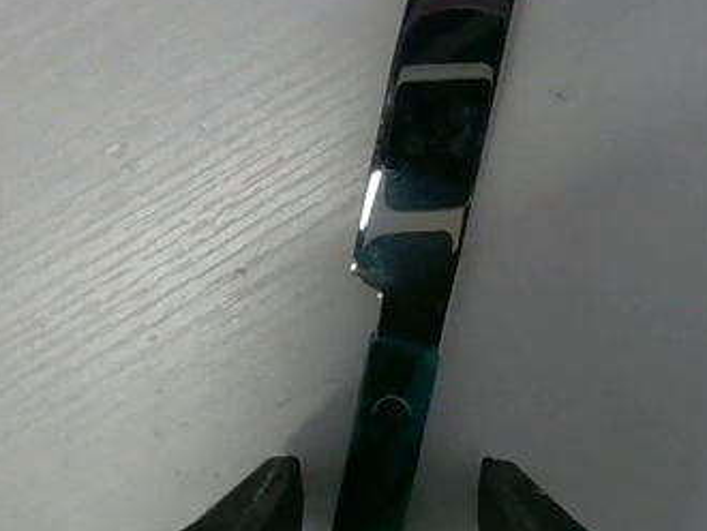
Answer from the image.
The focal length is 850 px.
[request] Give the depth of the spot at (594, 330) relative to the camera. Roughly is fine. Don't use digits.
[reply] one hundred thirty-nine millimetres
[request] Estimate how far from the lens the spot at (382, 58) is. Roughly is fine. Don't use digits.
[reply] one hundred thirty-six millimetres
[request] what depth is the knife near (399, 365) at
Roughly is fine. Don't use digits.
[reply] one hundred thirty-nine millimetres
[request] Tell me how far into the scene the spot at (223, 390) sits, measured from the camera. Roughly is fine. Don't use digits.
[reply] one hundred forty-five millimetres
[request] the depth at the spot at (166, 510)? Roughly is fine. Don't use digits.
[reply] one hundred fifty millimetres
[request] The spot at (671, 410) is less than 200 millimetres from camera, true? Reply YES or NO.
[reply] YES
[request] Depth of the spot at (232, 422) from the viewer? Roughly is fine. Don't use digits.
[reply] one hundred forty-six millimetres
